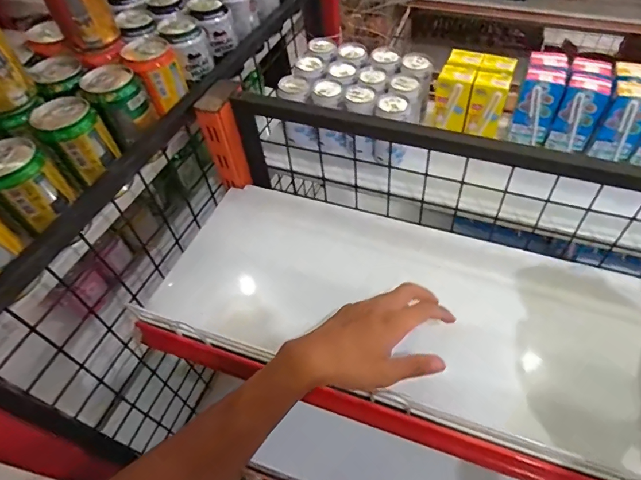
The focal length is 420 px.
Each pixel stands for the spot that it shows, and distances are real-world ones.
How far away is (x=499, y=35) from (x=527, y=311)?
1.805 m

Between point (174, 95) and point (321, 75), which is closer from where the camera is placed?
point (174, 95)

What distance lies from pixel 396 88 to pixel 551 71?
0.219 m

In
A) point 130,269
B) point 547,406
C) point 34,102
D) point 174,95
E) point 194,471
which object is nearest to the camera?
point 194,471

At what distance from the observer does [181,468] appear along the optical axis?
0.382m

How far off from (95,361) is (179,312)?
25.0 cm

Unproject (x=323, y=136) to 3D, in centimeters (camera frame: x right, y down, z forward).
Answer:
(0.6, -16.4, 66.5)

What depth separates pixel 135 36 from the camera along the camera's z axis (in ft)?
1.926

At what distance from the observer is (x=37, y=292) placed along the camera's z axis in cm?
47.8

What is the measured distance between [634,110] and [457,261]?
30.7 centimetres

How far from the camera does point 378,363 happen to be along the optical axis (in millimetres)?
396

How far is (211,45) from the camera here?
62.9 centimetres

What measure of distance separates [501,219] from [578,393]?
9.08 inches

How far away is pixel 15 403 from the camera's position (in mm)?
446

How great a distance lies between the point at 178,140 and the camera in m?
0.608

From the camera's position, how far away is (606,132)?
562mm

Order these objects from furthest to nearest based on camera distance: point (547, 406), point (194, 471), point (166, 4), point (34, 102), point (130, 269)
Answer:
point (130, 269), point (166, 4), point (34, 102), point (547, 406), point (194, 471)

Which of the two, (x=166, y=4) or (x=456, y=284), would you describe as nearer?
(x=456, y=284)

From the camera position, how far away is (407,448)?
74.0 centimetres

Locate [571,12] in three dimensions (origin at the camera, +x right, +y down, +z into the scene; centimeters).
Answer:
(89.2, -80.9, 141.4)

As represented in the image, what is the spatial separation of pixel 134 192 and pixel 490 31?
1.884 m

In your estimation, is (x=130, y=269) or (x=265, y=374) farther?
(x=130, y=269)

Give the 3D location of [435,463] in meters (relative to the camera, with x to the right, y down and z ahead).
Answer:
(0.191, 0.366, 0.697)
